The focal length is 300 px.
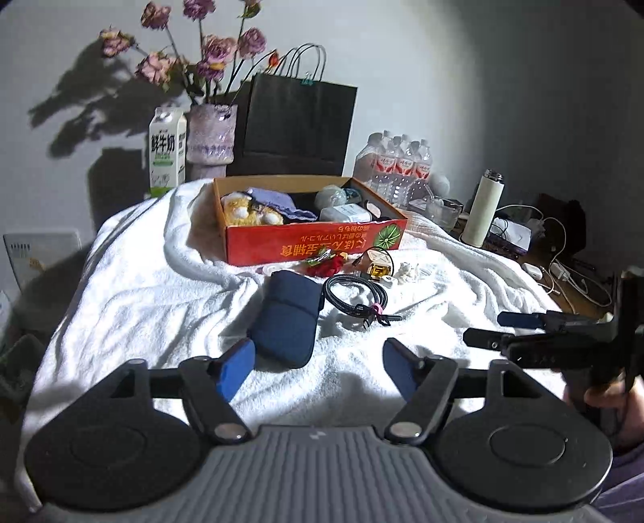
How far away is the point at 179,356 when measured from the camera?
0.268 meters

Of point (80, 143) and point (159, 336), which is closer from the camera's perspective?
point (159, 336)

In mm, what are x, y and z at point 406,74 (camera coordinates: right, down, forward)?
(249, -552, 697)

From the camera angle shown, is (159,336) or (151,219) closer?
(159,336)

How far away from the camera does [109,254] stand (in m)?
0.359

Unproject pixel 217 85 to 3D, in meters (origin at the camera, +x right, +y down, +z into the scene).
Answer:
(-0.217, -0.392, 0.528)

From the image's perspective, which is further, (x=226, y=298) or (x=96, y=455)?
(x=226, y=298)

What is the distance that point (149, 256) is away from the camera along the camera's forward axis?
41.1 cm

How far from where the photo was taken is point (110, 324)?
0.294 metres

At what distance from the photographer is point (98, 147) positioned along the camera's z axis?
0.641 m

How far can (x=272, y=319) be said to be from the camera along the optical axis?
0.310 metres

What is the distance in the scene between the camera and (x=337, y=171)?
28.26 inches

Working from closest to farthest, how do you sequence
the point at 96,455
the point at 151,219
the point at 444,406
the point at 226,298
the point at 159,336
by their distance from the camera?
1. the point at 96,455
2. the point at 444,406
3. the point at 159,336
4. the point at 226,298
5. the point at 151,219

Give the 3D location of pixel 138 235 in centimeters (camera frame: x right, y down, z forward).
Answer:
(-28.0, -5.3, 40.6)

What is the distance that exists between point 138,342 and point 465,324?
0.427 metres

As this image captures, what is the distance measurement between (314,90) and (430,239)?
43.2cm

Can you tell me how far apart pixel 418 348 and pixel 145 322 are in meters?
0.336

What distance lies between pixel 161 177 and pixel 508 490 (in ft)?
2.355

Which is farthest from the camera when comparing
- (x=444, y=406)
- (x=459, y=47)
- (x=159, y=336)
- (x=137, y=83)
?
(x=459, y=47)

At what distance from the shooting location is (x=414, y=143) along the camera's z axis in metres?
0.809

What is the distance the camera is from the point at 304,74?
26.15 inches

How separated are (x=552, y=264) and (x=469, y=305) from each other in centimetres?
53.4

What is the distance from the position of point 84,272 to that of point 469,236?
0.844 metres
